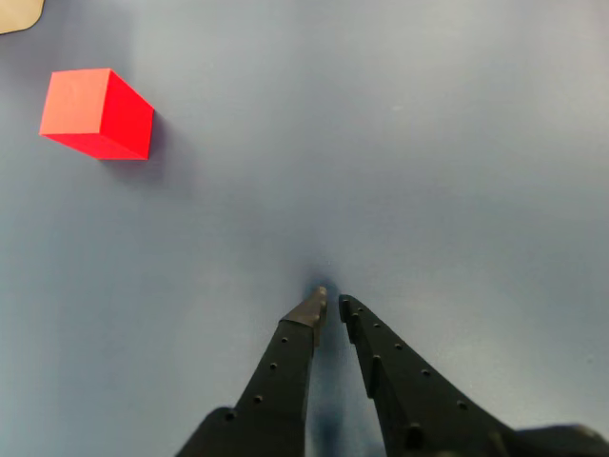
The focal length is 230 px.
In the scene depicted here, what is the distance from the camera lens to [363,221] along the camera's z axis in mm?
136

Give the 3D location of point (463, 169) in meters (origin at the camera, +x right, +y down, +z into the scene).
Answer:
(0.097, -0.034, 0.137)

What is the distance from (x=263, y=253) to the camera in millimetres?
136

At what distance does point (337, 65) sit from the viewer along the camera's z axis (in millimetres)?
148

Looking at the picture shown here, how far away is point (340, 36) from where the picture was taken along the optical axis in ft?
0.493

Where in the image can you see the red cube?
(95, 113)

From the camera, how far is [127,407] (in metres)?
0.130

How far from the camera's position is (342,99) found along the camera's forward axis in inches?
5.69

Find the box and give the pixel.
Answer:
(16,12)

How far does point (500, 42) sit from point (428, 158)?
0.094m

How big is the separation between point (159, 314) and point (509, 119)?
0.237 meters

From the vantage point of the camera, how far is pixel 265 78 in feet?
0.486

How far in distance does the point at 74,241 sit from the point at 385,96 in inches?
8.23

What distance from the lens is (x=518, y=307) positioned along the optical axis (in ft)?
0.419

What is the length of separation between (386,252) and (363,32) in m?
0.141

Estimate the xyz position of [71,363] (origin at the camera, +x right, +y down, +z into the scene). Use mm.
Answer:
(-132, 79, 135)
